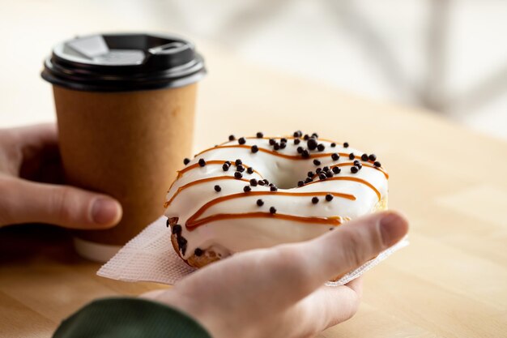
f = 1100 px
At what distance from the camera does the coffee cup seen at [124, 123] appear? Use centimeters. 57.3 centimeters
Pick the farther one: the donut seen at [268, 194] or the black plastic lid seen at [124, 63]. The black plastic lid
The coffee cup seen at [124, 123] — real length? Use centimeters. 11.6 centimeters
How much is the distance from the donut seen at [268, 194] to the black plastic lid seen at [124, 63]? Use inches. 5.0 inches
